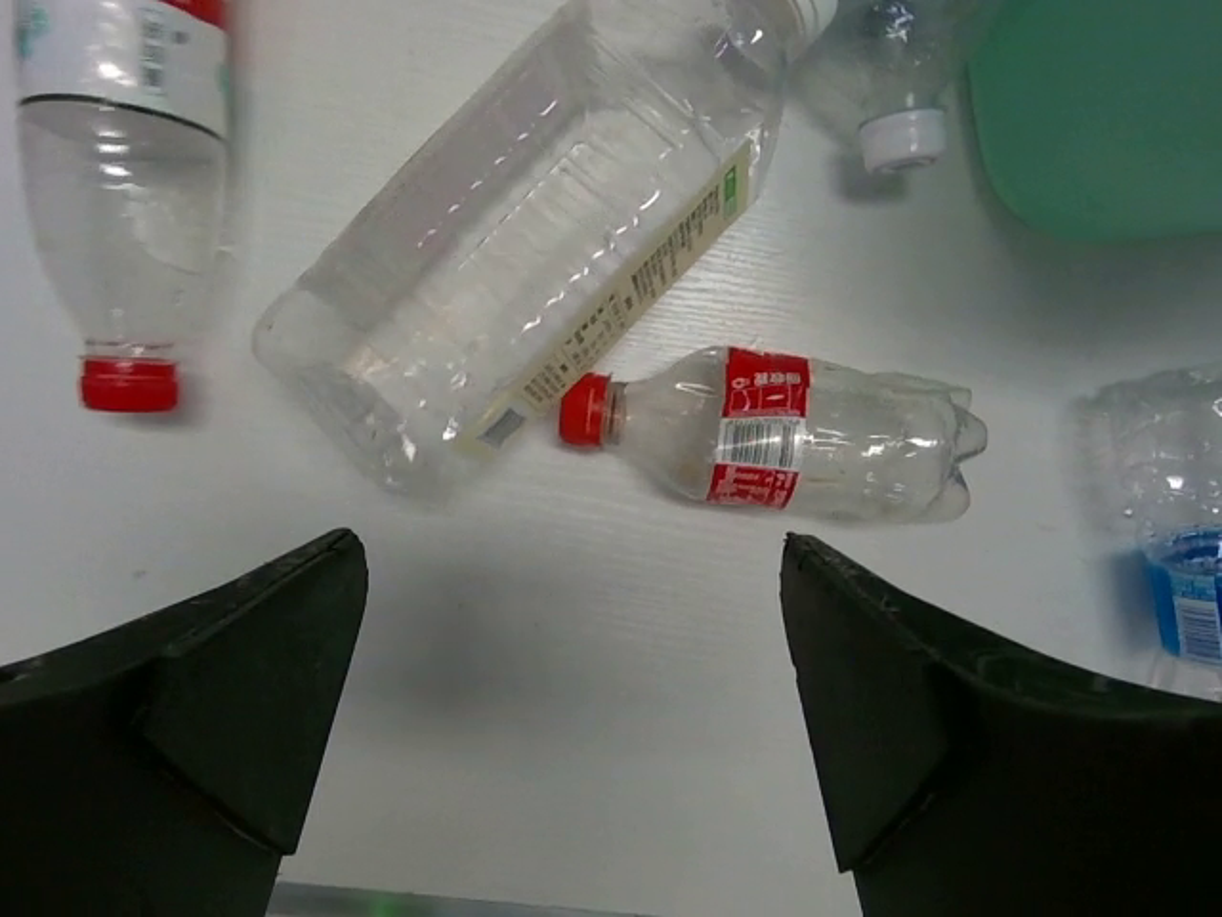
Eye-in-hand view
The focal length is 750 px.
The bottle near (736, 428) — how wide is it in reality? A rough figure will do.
58 mm.

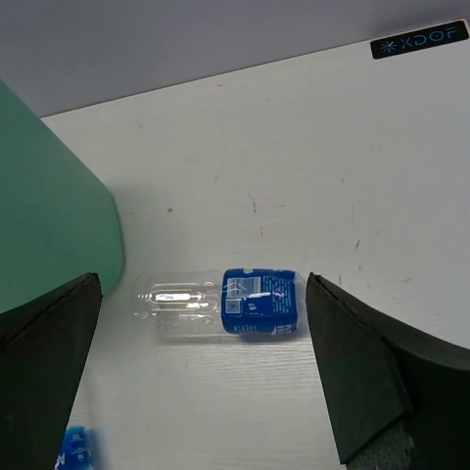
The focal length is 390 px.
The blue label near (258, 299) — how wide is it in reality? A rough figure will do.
69 mm.

